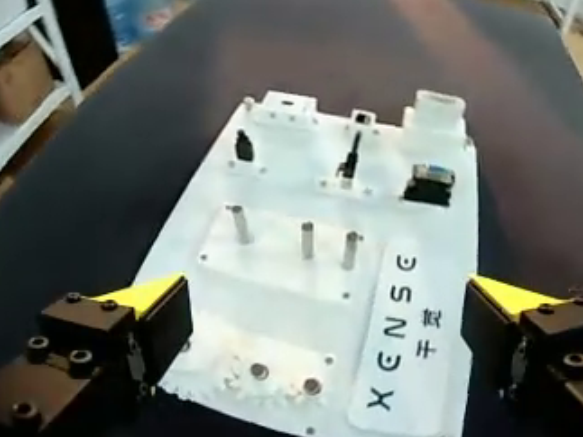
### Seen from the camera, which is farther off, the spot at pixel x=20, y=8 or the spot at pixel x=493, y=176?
The spot at pixel x=20, y=8.

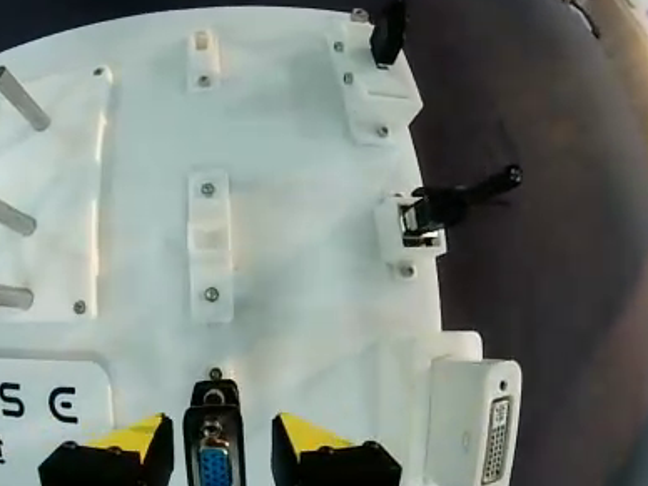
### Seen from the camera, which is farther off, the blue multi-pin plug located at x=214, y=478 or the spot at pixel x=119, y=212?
The spot at pixel x=119, y=212.

